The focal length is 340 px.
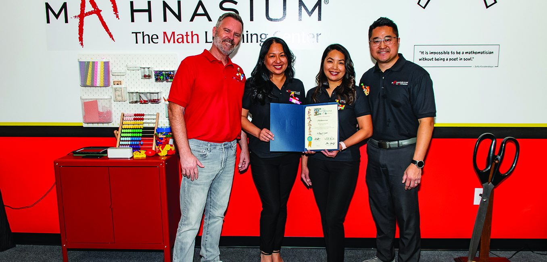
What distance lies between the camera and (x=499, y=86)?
301cm

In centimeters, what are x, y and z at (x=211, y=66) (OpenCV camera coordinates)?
(-45, -47, 245)

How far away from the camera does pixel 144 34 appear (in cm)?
302

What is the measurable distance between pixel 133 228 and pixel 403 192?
2.19 m

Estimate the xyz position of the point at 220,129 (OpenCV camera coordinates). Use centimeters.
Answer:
(-39, -1, 248)

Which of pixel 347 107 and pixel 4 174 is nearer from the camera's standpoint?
pixel 347 107

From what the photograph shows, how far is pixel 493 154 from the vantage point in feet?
8.54

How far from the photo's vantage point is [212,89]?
2.42 meters

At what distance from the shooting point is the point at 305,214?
3256 millimetres

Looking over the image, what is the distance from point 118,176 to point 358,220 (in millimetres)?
2198

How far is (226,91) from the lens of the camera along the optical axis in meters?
2.47

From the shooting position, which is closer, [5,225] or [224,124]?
[224,124]

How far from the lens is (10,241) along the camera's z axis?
3232mm

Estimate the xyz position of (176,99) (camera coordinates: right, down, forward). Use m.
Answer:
(-0.68, -0.22, 2.35)

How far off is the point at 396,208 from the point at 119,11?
2.88 meters

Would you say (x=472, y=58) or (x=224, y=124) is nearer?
(x=224, y=124)

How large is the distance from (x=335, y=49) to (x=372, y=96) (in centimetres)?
47

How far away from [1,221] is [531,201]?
4954 millimetres

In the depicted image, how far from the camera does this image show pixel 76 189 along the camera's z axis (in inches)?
109

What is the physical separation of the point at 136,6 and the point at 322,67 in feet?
5.78

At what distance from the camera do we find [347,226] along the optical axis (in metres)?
3.27
